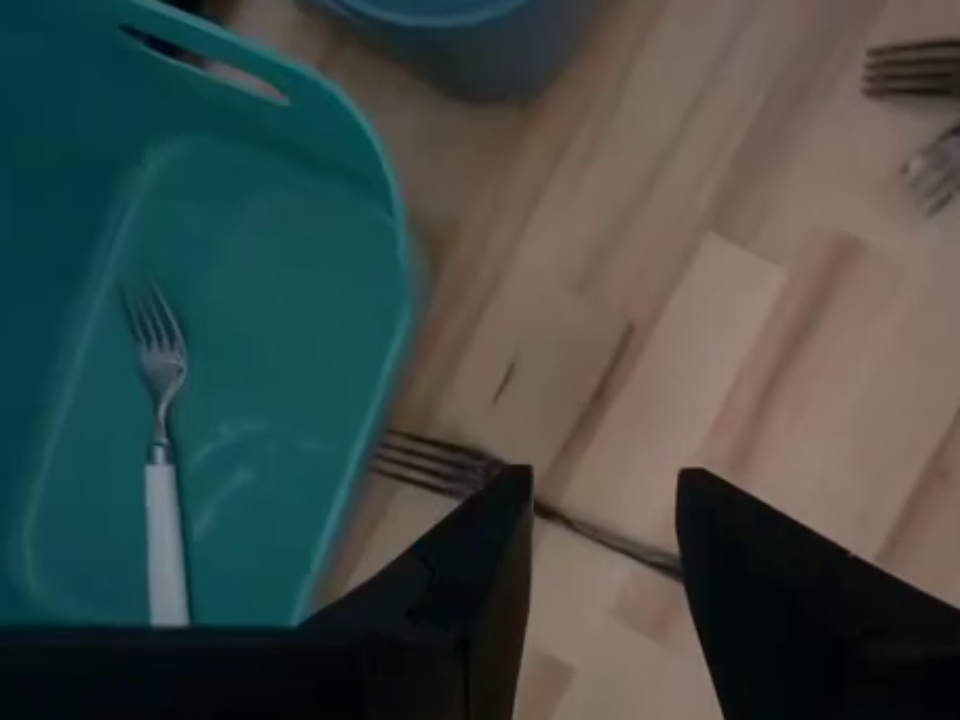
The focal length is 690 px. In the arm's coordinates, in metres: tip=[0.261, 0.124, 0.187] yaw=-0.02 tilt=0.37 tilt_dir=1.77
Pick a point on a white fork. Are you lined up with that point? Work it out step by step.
White fork: at (159, 476)
Where the gripper would land: (618, 435)
Error right in the image ≈ -0.207 m
Error up in the image ≈ -0.018 m
Image right, in the arm's axes = (cos(yaw), sin(yaw)) = (cos(-0.02), sin(-0.02)) = (1.000, -0.020)
Image up, in the arm's axes = (-sin(yaw), cos(yaw)) = (0.020, 1.000)
Move = error right * image right + error up * image up = -0.207 * (1.000, -0.020) + (-0.018) * (0.020, 1.000) = (-0.207, -0.014) m
Goal = tip + move = (0.261, 0.124) + (-0.207, -0.014) = (0.054, 0.110) m
Distance to move = sqrt((-0.207)^2 + (-0.014)^2) = 0.207 m
Lined up (within 0.02 m)? 0.207 >= 0.02, so no
